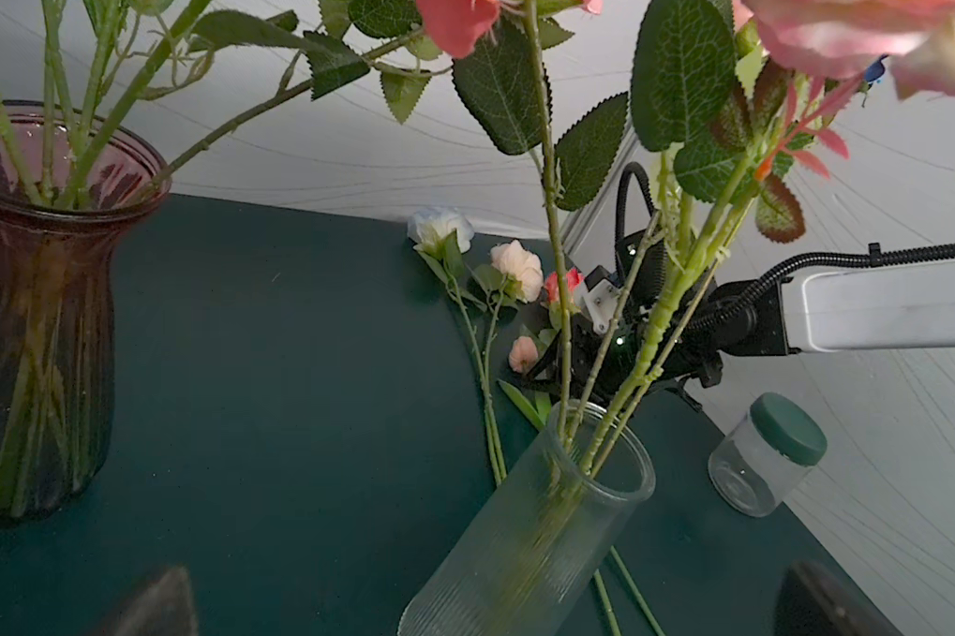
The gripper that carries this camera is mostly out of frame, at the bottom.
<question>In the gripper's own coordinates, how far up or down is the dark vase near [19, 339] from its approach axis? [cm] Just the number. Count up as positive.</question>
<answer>-9.7</answer>
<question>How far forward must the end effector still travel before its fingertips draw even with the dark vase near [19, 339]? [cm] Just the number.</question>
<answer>20.7</answer>
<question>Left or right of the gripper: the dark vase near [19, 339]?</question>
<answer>left</answer>
